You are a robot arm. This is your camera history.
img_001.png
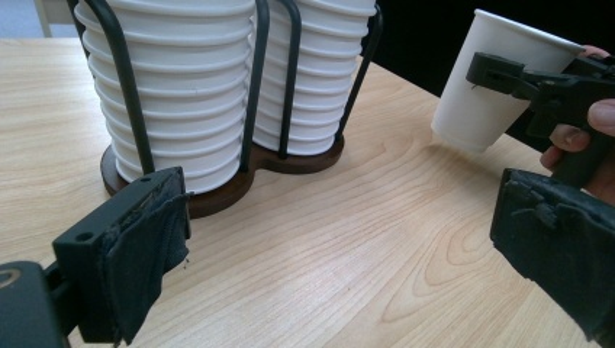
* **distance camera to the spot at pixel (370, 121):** 37.2 cm
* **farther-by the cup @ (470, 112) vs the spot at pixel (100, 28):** 14.6 cm
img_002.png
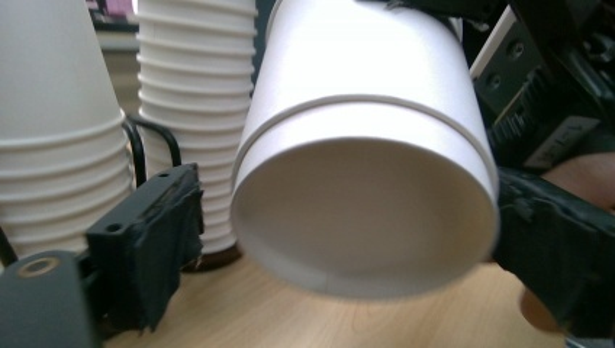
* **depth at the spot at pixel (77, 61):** 16.1 cm
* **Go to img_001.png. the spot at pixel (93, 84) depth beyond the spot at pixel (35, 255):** 15.0 cm
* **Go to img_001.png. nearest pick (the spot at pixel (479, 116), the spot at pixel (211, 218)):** the spot at pixel (211, 218)
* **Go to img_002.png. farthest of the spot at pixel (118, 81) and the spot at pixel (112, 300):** the spot at pixel (118, 81)
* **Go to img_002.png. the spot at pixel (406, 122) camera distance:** 6.1 cm
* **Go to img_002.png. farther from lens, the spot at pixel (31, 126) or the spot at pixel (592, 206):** the spot at pixel (31, 126)
